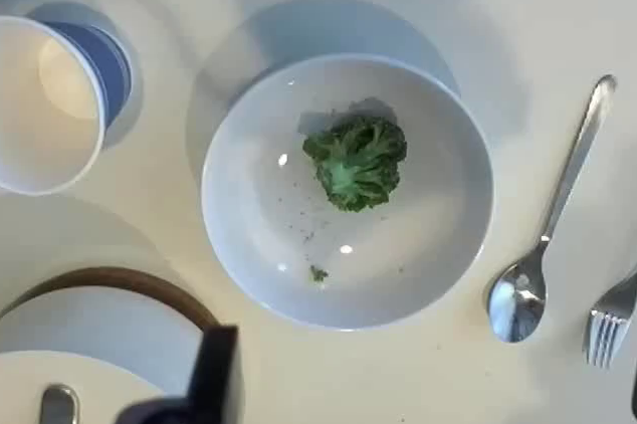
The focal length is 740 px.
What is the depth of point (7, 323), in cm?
46.7
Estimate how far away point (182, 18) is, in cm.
46.5
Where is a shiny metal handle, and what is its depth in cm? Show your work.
Location: (598, 107)
Edges: (546, 243), (609, 76)
Size in pixels = √((609 - 546)² + (243 - 76)²) = 178 px
Real size ≈ 11.7 cm
Depth = focal length · real size / size in pixels = 740 · 11.7 / 178 = 48.6 cm
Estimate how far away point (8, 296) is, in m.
0.551
